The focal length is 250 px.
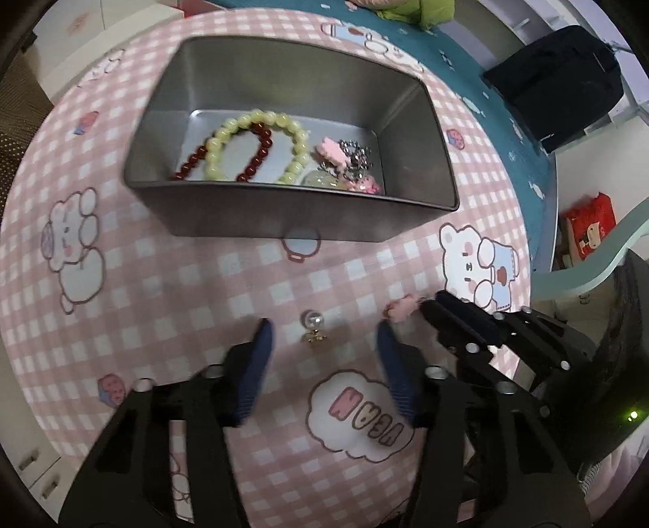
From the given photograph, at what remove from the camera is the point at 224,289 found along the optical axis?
0.420 ft

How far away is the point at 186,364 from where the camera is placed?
114mm

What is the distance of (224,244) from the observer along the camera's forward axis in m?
0.132

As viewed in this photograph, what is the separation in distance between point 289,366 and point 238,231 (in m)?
0.080

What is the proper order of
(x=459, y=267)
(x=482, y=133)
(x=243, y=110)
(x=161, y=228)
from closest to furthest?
(x=161, y=228) < (x=243, y=110) < (x=459, y=267) < (x=482, y=133)

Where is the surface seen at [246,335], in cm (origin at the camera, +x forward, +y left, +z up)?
(12.8, 4.3, -4.1)

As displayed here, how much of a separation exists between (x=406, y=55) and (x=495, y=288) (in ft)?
0.964

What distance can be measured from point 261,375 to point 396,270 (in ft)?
0.369

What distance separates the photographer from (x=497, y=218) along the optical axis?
0.710 feet

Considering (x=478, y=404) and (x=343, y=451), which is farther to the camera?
(x=343, y=451)

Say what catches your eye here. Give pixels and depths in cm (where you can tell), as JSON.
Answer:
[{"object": "pale yellow bead bracelet", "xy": [270, 117]}, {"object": "grey metal tin", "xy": [292, 221], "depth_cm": 11.4}, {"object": "dark red bead bracelet", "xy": [264, 142]}, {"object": "gold clasp", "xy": [313, 326], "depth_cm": 14.0}]

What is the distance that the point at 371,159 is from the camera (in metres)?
0.171

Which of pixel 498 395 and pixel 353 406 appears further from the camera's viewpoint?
pixel 353 406

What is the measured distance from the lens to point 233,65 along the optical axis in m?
0.101

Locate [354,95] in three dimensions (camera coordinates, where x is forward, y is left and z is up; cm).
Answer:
(13.6, -1.9, 10.8)

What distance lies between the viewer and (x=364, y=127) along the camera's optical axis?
0.172m

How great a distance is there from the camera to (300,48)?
95 mm
